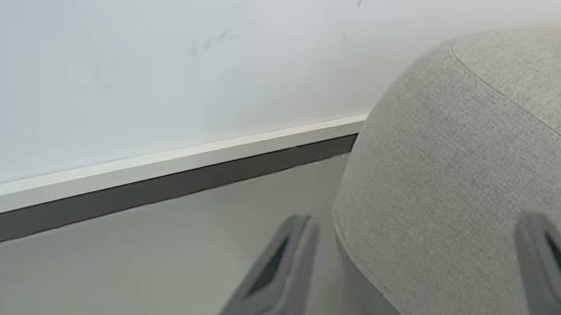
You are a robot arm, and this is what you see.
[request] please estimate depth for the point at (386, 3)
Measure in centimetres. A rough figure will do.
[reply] Somewhere near 65 cm.
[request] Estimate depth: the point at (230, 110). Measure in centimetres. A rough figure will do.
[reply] Close to 62 cm.
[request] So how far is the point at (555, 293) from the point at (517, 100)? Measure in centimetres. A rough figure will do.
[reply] roughly 31 cm
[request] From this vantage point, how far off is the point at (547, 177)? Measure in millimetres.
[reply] I'd say 309 mm.
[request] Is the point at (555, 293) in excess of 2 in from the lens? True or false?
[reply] true
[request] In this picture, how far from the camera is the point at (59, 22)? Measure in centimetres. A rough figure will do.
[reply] About 47 cm from the camera.
